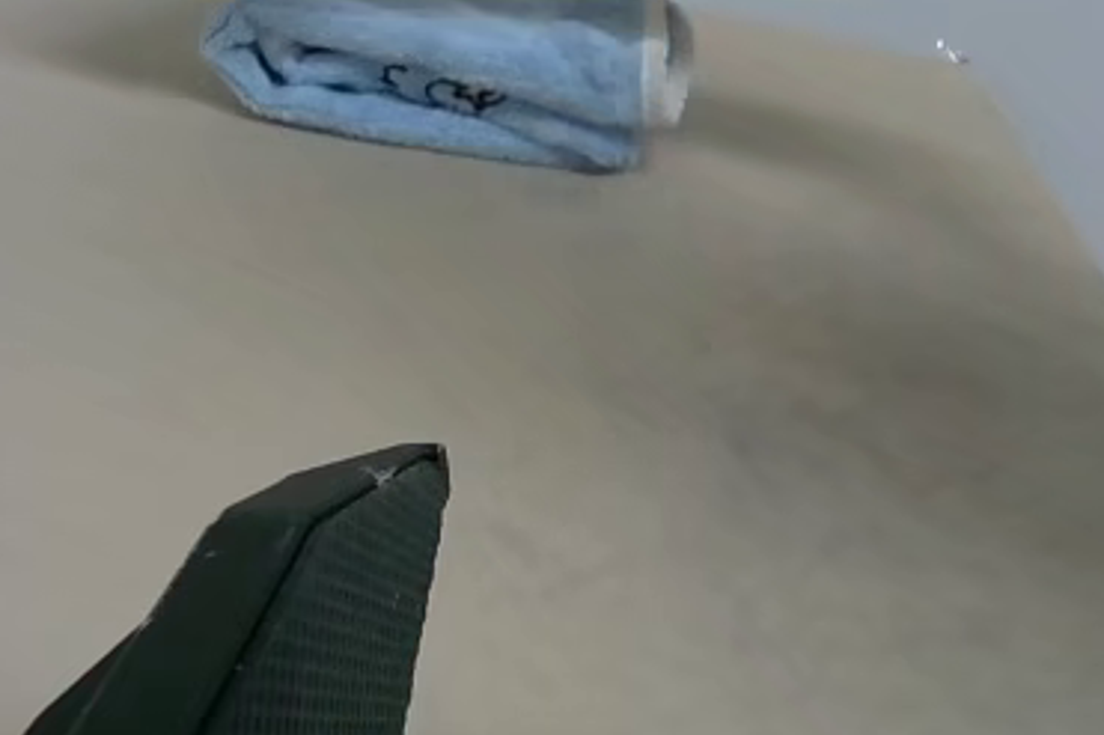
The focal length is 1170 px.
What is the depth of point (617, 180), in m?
0.42
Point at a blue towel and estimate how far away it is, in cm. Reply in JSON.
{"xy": [447, 43], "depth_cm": 41.0}
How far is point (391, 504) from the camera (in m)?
0.09
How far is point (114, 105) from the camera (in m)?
0.39
